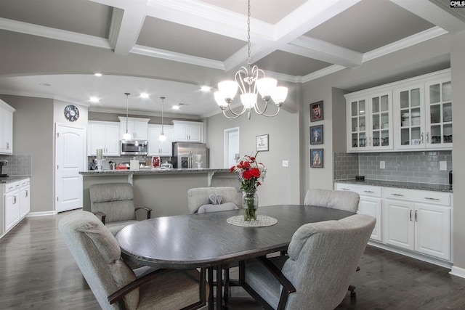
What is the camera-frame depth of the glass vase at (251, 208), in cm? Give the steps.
Edge pixels: (250, 192), (250, 221)
Real size across the line of sight ≈ 23.1 cm
Apparent size = 221 - 192 = 29 px
Focal length ≈ 270 px
Distance from the camera = focal length × real size / apparent size = 270 × 23.1 / 29 = 215.1 cm
